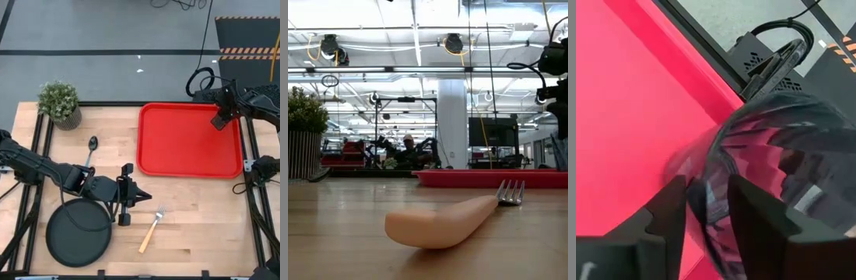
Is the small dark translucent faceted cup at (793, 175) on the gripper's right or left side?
It's right for the small dark translucent faceted cup at (793, 175).
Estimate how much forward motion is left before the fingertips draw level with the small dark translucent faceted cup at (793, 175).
0.020 meters forward.
